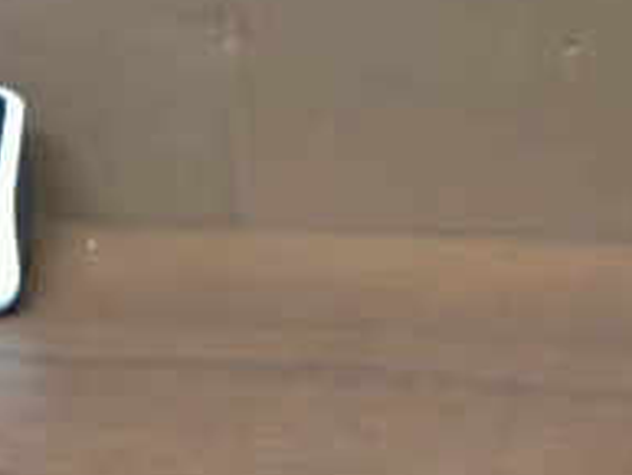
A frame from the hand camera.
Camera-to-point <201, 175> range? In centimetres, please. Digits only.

65.3

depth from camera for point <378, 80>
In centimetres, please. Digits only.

60.6

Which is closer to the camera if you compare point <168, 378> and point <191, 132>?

point <168, 378>

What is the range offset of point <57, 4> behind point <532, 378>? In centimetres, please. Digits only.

14.7

